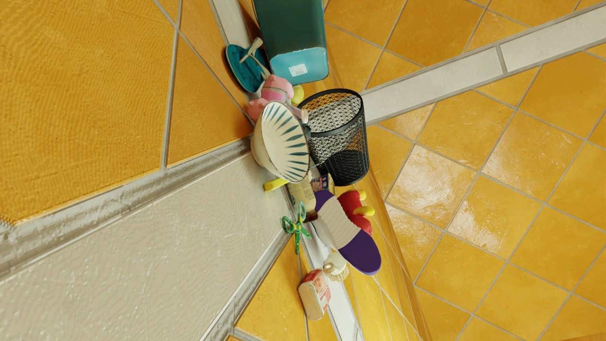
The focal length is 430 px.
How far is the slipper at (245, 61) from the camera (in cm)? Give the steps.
Edges: (240, 45), (252, 93)
Physical size across the line of sight ~ 11.6 cm
Apparent size = sqrt((252 - 240)**2 + (93 - 45)**2) = 49 px
Distance from the camera = focal length * physical size / apparent size = 430 * 11.6 / 49 = 101.8 cm
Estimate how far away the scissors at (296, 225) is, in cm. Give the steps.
Edges: (301, 201), (297, 254)
Physical size across the line of sight ~ 11.9 cm
Apparent size = sqrt((301 - 297)**2 + (254 - 201)**2) = 53 px
Distance from the camera = focal length * physical size / apparent size = 430 * 11.9 / 53 = 96.5 cm
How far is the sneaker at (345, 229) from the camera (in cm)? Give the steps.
Edges: (314, 194), (380, 267)
Physical size across the line of sight ~ 24.9 cm
Apparent size = sqrt((380 - 314)**2 + (267 - 194)**2) = 98 px
Distance from the camera = focal length * physical size / apparent size = 430 * 24.9 / 98 = 109.3 cm
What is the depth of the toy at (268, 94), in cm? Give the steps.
Edges: (246, 112), (290, 83)
Physical size across the line of sight ~ 11.9 cm
Apparent size = sqrt((290 - 246)**2 + (112 - 83)**2) = 53 px
Distance from the camera = focal length * physical size / apparent size = 430 * 11.9 / 53 = 96.5 cm
